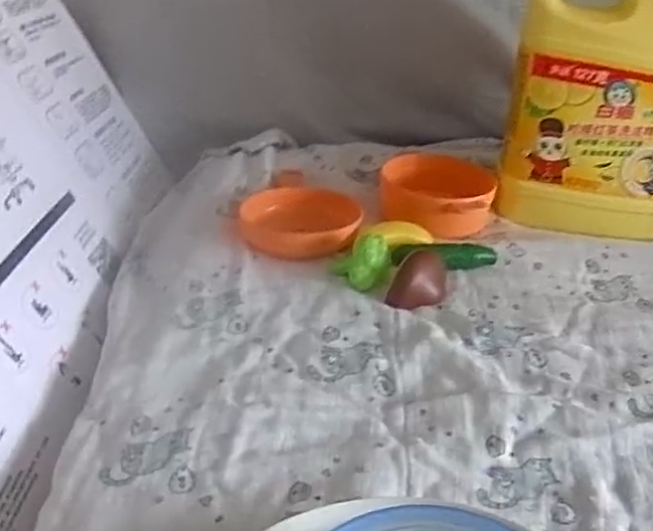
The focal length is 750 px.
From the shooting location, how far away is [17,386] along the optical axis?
1.377 ft

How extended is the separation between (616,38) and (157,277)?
14.92 inches

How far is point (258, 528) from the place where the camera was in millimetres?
334

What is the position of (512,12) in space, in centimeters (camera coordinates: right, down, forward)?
(16.8, -24.4, 66.6)

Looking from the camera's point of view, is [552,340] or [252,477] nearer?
[252,477]

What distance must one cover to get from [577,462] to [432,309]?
0.154m

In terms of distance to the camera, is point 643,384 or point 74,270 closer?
point 643,384

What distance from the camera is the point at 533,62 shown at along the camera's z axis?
1.779 feet

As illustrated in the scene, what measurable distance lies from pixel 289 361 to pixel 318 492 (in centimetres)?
10.7

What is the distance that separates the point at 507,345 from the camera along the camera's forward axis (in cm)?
46.1

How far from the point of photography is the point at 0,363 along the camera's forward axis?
418 millimetres

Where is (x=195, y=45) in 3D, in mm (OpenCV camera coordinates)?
(-133, -223, 724)

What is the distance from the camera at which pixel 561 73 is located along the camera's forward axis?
0.536 meters

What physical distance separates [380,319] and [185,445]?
0.158 meters

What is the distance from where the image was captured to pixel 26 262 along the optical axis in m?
0.481

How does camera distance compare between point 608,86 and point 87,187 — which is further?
point 87,187

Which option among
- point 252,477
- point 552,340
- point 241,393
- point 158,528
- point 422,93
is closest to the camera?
point 158,528

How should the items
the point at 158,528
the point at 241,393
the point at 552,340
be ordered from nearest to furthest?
the point at 158,528
the point at 241,393
the point at 552,340

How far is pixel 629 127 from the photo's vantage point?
545 mm

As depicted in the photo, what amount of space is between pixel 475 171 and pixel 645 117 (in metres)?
0.147

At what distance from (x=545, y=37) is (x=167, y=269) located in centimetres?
32.6

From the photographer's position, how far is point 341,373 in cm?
43.5

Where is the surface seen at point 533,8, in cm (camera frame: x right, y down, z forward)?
(15.0, -19.9, 52.9)
